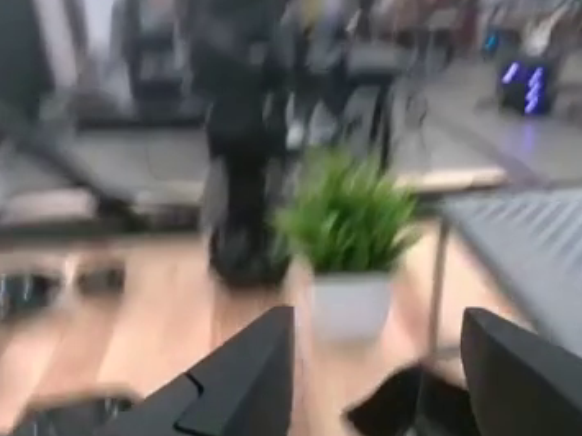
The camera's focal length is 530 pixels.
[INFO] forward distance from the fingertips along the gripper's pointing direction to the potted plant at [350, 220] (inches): 11.8
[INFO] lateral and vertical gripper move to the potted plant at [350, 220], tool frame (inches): right: 0.3, down: 3.1
